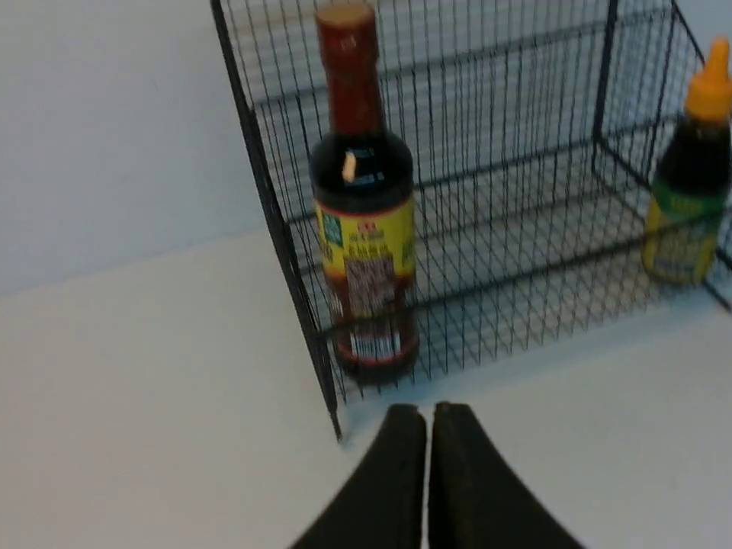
The z-distance from the camera to the tall bottle seen at [366, 221] is 16.4 inches.
The camera is separated from the spot at [686, 451] by 19.0 inches.
The actual distance between the tall bottle seen at [366, 221] and the spot at [293, 69] is close to 10.4 inches.
The camera sees the spot at [134, 416] at a depth of 21.5 inches.
